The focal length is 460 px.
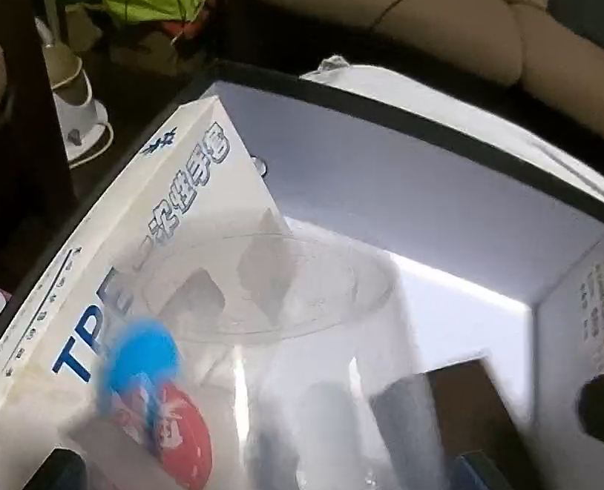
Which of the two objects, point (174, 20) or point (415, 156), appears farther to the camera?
point (174, 20)

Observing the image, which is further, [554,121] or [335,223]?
[554,121]

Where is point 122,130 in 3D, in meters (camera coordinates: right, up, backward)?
(-0.442, 0.304, -1.073)

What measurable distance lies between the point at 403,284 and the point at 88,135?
0.937 m

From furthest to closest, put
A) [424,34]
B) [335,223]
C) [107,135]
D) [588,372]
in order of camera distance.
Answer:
[107,135], [424,34], [335,223], [588,372]

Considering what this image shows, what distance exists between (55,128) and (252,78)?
2.066ft

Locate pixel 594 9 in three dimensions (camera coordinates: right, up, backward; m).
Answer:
(0.846, 0.728, -1.004)

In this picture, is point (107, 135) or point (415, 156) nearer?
point (415, 156)

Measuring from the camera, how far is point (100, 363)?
15.6 cm

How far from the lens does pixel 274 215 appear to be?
278 millimetres

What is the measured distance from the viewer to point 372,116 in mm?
273

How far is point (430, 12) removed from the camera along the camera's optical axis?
86.8 centimetres

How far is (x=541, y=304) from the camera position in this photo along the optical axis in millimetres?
329

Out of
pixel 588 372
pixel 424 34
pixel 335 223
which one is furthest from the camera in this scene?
pixel 424 34

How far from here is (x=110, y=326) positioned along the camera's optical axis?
0.534 ft

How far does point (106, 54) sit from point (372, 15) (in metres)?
0.865

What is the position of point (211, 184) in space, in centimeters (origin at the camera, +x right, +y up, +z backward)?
(-4.5, 3.2, -22.9)

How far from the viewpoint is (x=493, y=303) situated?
13.11 inches

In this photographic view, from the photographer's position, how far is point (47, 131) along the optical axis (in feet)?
2.362

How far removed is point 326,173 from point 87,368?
20.9 cm

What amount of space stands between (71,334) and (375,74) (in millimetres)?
474

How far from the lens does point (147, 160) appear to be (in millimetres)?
202

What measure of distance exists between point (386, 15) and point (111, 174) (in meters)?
0.861
